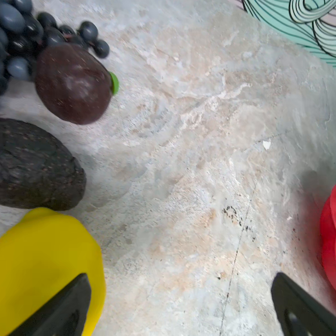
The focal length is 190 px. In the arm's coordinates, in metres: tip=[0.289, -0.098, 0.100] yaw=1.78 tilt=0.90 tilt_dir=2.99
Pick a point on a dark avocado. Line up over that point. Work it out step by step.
Dark avocado: at (15, 164)
Where the gripper would land: (137, 266)
Error right in the picture ~ -0.091 m
Error up in the picture ~ 0.060 m
Picture right, in the arm's axes = (cos(yaw), sin(yaw)) = (cos(1.78), sin(1.78)) = (-0.208, 0.978)
Picture up, in the arm's axes = (-sin(yaw), cos(yaw)) = (-0.978, -0.208)
Move = error right * picture right + error up * picture up = -0.091 * (-0.208, 0.978) + 0.060 * (-0.978, -0.208) = (-0.040, -0.101) m
New position = tip + move = (0.289, -0.098) + (-0.040, -0.101) = (0.249, -0.199) m
Length of the move = sqrt((-0.040)**2 + (-0.101)**2) = 0.109 m
Already lined up (within 0.02 m)? 0.109 >= 0.02, so no
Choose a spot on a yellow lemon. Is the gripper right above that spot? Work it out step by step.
Yellow lemon: at (38, 261)
Where the gripper would land: (137, 266)
Error right in the picture ~ -0.068 m
Error up in the picture ~ 0.008 m
Picture right, in the arm's axes = (cos(yaw), sin(yaw)) = (cos(1.78), sin(1.78)) = (-0.208, 0.978)
Picture up, in the arm's axes = (-sin(yaw), cos(yaw)) = (-0.978, -0.208)
Move = error right * picture right + error up * picture up = -0.068 * (-0.208, 0.978) + 0.008 * (-0.978, -0.208) = (0.006, -0.068) m
New position = tip + move = (0.289, -0.098) + (0.006, -0.068) = (0.295, -0.166) m
Length of the move = sqrt(0.006**2 + (-0.068)**2) = 0.068 m
Lined up (within 0.02 m)? 0.068 >= 0.02, so no
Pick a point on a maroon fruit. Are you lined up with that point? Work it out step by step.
Maroon fruit: at (73, 84)
Where the gripper would land: (137, 266)
Error right in the picture ~ -0.071 m
Error up in the picture ~ 0.129 m
Picture right, in the arm's axes = (cos(yaw), sin(yaw)) = (cos(1.78), sin(1.78)) = (-0.208, 0.978)
Picture up, in the arm's axes = (-sin(yaw), cos(yaw)) = (-0.978, -0.208)
Move = error right * picture right + error up * picture up = -0.071 * (-0.208, 0.978) + 0.129 * (-0.978, -0.208) = (-0.111, -0.096) m
New position = tip + move = (0.289, -0.098) + (-0.111, -0.096) = (0.178, -0.194) m
Length of the move = sqrt((-0.111)**2 + (-0.096)**2) = 0.147 m
Lined up (within 0.02 m)? 0.147 >= 0.02, so no
